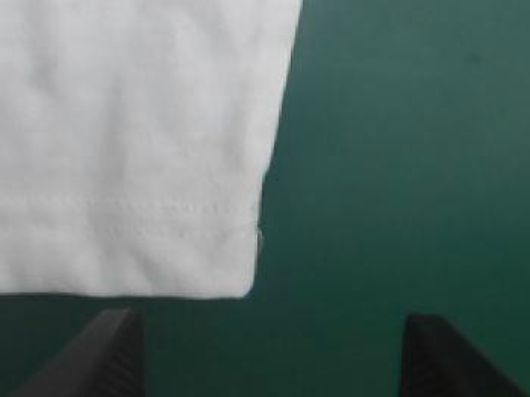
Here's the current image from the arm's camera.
Measured from the fingertips, the T-shirt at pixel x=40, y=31 is 9 cm away.
